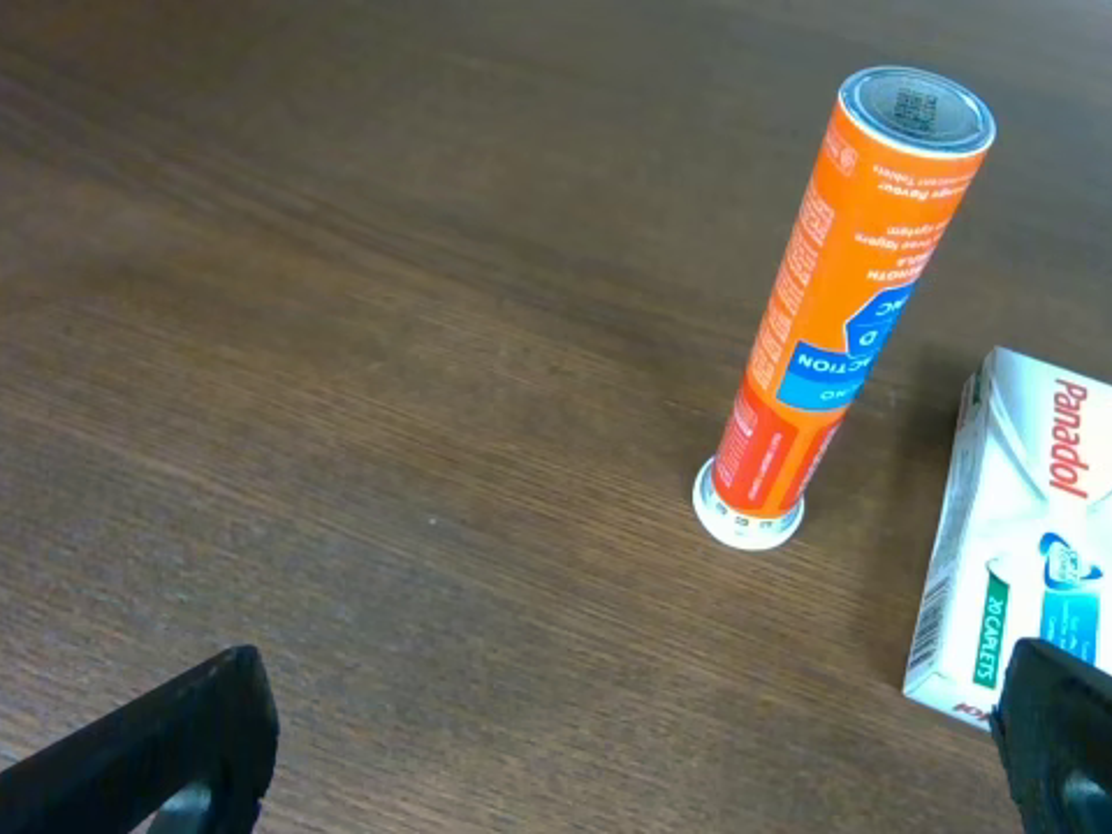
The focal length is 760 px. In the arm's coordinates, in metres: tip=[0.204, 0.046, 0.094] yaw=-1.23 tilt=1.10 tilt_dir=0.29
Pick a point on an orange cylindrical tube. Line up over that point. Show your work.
Orange cylindrical tube: pixel (911, 128)
Going straight down, the gripper lands at: (591, 822)
Error right in the picture: about 0.044 m
Error up in the picture: about 0.088 m
Picture right, in the arm's axes = (cos(yaw), sin(yaw)) = (cos(-1.23), sin(-1.23)) = (0.334, -0.942)
Picture up, in the arm's axes = (-sin(yaw), cos(yaw)) = (0.942, 0.334)
Move = error right * picture right + error up * picture up = 0.044 * (0.334, -0.942) + 0.088 * (0.942, 0.334) = (0.098, -0.012) m
Target = tip + move = (0.204, 0.046) + (0.098, -0.012) = (0.302, 0.034) m
Distance to move = sqrt(0.098^2 + (-0.012)^2) = 0.099 m
Already lined up (within 0.02 m)? 0.099 >= 0.02, so no
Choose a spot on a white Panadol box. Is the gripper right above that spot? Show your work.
White Panadol box: pixel (1036, 559)
Going straight down, the gripper lands at: (591, 822)
Error right in the picture: about 0.118 m
Error up in the picture: about 0.063 m
Picture right, in the arm's axes = (cos(yaw), sin(yaw)) = (cos(-1.23), sin(-1.23)) = (0.334, -0.942)
Picture up, in the arm's axes = (-sin(yaw), cos(yaw)) = (0.942, 0.334)
Move = error right * picture right + error up * picture up = 0.118 * (0.334, -0.942) + 0.063 * (0.942, 0.334) = (0.099, -0.090) m
Target = tip + move = (0.204, 0.046) + (0.099, -0.090) = (0.303, -0.044) m
Distance to move = sqrt(0.099^2 + (-0.090)^2) = 0.134 m
Lined up (within 0.02 m)? 0.134 >= 0.02, so no
